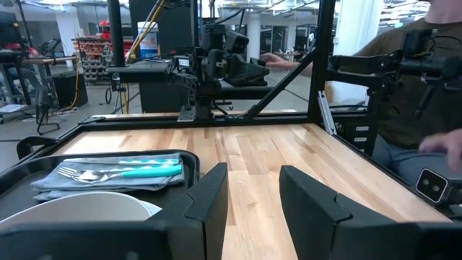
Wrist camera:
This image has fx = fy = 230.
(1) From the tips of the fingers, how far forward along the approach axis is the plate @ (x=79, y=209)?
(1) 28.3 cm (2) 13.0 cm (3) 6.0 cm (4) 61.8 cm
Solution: 2
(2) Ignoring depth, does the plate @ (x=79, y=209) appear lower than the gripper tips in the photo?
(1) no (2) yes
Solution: 2
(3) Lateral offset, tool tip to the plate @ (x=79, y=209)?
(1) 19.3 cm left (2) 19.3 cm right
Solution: 1
